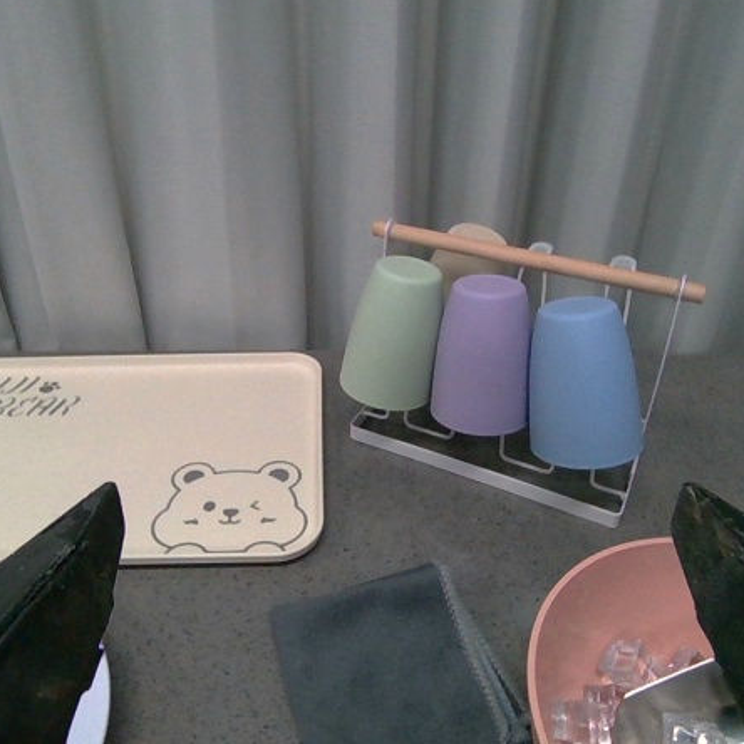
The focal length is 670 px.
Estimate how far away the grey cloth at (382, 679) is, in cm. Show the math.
True span: about 12.2 cm
Edge pixels: (290, 706), (490, 650)
Apparent span = sqrt((490 - 290)^2 + (706 - 650)^2) = 208 px
Depth = focal length * true span / apparent span = 670 * 12.2 / 208 = 39.3 cm
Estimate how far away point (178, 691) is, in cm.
38.7
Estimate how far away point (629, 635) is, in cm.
36.9
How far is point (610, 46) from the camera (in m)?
0.593
